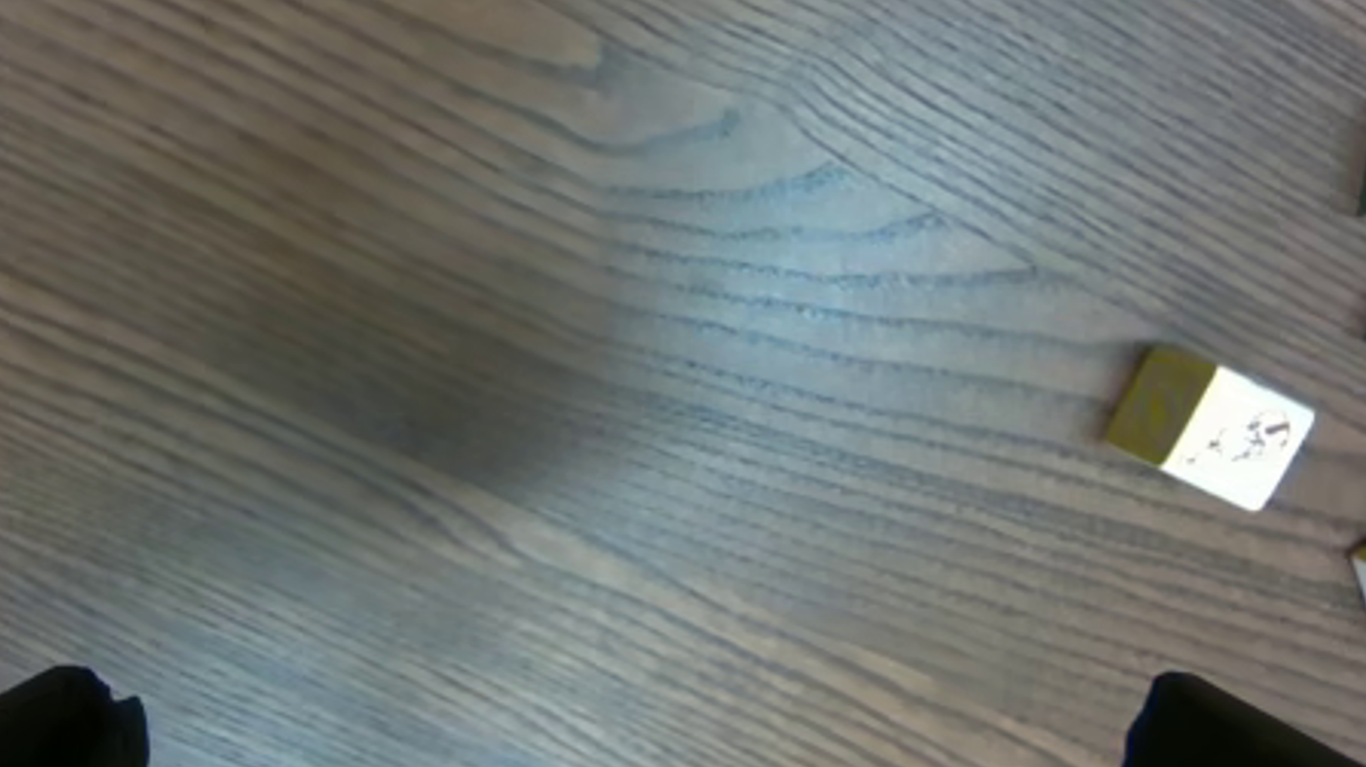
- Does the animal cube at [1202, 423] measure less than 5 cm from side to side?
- yep
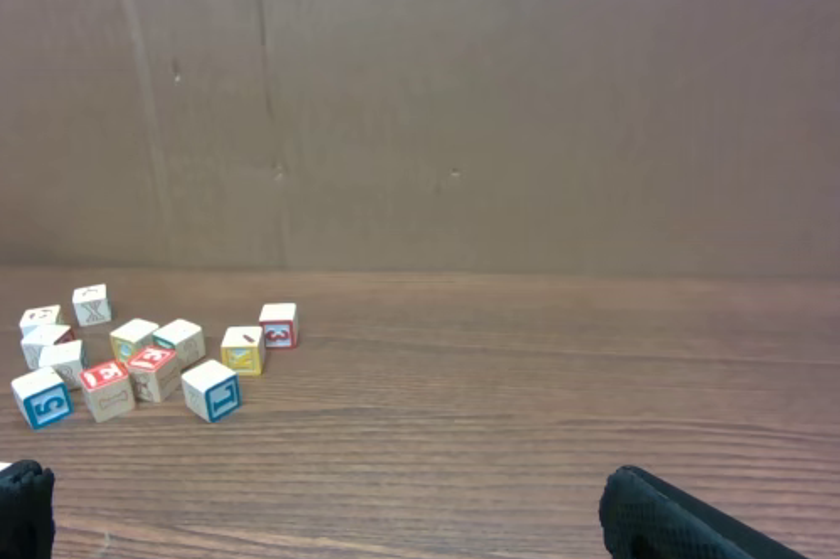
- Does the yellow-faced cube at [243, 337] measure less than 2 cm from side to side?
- nope
